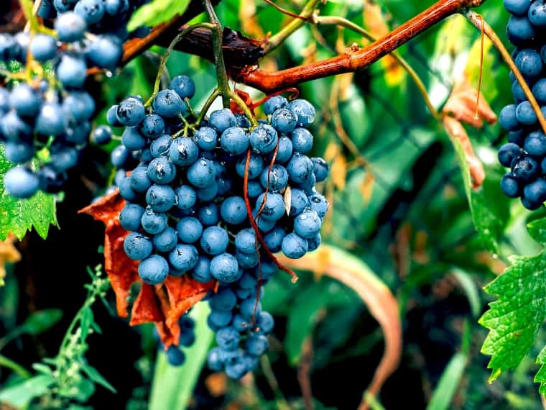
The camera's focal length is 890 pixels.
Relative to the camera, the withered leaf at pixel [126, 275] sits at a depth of 45.0 centimeters.
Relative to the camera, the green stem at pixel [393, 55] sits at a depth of 49.7 centimeters.
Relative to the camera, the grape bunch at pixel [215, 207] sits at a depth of 42.2 centimeters.
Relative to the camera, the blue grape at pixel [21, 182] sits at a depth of 34.3 centimeters.
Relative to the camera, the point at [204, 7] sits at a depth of 40.2 centimeters.
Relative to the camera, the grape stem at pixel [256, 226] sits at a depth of 41.6 centimeters.
